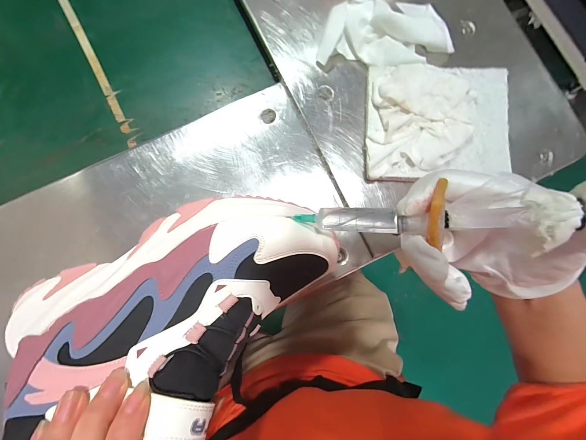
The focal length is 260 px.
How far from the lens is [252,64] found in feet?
1.15

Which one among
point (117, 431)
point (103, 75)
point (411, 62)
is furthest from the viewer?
point (103, 75)

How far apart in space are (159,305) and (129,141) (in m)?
0.25

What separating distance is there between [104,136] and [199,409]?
0.34m

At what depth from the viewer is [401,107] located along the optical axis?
0.27m

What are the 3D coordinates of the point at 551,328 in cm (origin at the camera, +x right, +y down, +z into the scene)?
(21.6, 9.1, 21.3)

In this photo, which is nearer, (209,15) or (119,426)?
(119,426)

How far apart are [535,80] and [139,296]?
0.46 metres

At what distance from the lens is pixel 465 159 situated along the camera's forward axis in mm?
280

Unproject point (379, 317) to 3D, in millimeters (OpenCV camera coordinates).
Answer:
(153, 172, 453)

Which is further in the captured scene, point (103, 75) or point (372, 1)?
point (103, 75)

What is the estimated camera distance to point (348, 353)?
380 mm

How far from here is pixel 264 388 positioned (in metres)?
0.35

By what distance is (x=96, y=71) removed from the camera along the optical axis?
1.128 feet

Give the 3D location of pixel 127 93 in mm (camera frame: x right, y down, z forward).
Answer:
(-220, -168, 340)

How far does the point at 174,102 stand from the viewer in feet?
1.11

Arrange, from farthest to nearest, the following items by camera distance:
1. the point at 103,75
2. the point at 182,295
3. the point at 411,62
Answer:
the point at 103,75, the point at 411,62, the point at 182,295

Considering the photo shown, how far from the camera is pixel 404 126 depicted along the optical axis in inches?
10.99

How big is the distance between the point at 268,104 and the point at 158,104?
0.506ft

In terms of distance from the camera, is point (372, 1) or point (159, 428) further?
point (372, 1)

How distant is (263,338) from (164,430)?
373 mm

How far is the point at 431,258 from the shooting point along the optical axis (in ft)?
0.48

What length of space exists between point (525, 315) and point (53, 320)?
1.234 ft
